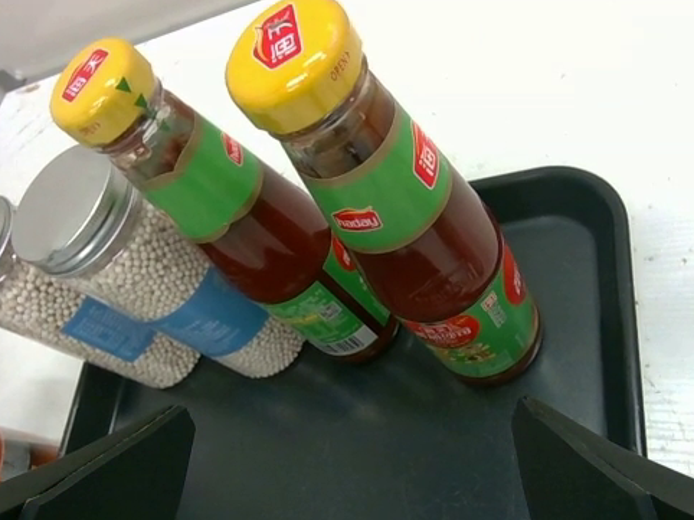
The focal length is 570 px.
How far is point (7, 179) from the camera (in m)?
0.590
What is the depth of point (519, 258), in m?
0.297
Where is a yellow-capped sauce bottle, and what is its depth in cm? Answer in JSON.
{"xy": [422, 238], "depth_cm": 17.4}
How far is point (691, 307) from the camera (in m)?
0.251
